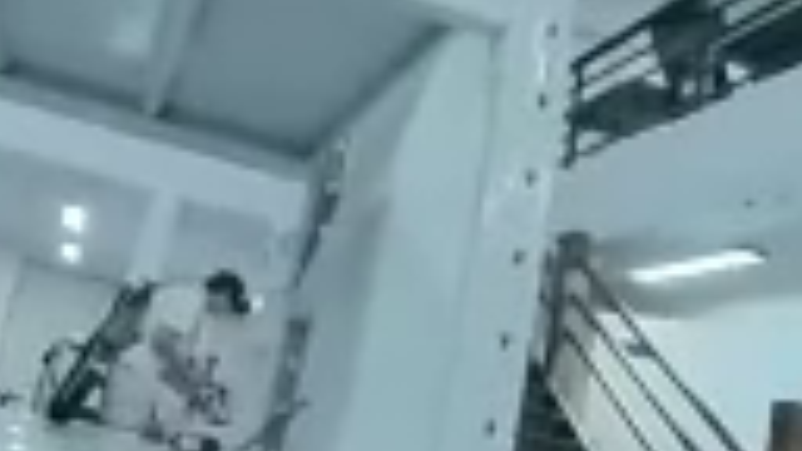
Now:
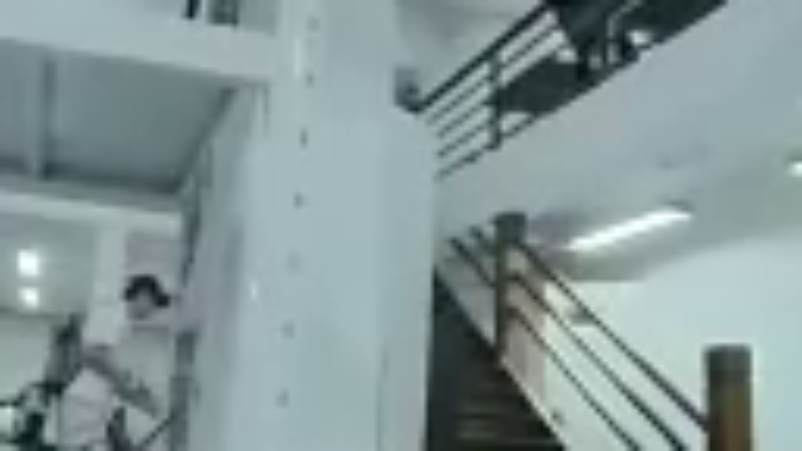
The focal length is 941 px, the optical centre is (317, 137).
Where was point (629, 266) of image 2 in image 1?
[696, 304]
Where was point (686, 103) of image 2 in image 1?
[776, 144]
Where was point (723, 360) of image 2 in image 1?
[790, 415]
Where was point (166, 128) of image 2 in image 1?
[319, 78]
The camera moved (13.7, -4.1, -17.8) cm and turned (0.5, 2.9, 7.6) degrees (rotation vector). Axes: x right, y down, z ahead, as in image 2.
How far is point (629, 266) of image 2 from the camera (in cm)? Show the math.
Same point in image 1: (696, 304)
Lens distortion: too large to triangulate
Depth ≈ 554.1 cm
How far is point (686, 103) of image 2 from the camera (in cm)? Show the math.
Same point in image 1: (776, 144)
Lens distortion: too large to triangulate
Depth ≈ 427.9 cm
